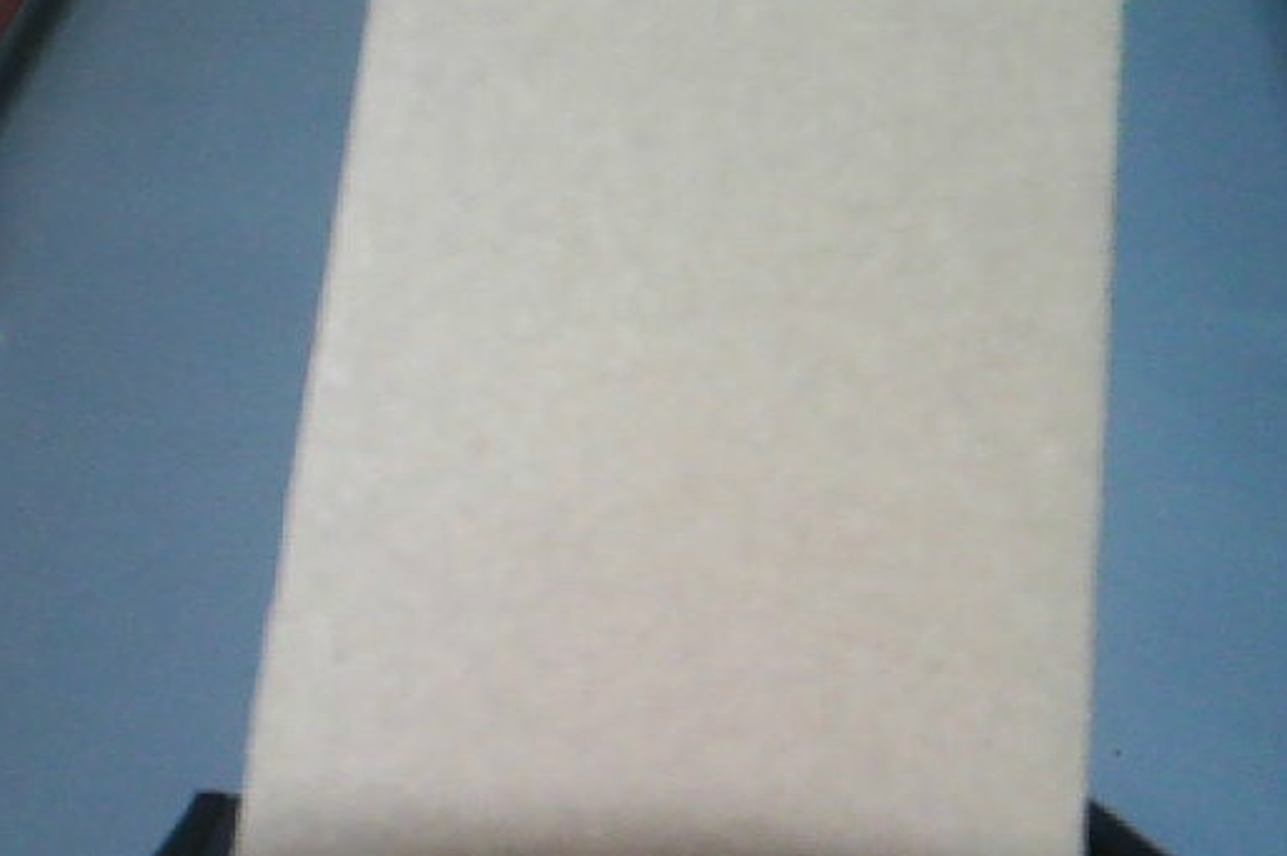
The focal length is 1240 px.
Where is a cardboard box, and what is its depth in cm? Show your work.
Pixel: (692, 474)
Edge pixels: (285, 555), (1093, 594)
Size in the image = sqrt((1093 - 285)^2 + (594 - 555)^2) = 809 px
Physical size: about 5.5 cm
Distance from the camera = focal length * physical size / size in the image = 1240 * 5.5 / 809 = 8.4 cm
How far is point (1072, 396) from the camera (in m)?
0.084
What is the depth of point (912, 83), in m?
0.090
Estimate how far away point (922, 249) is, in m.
0.087
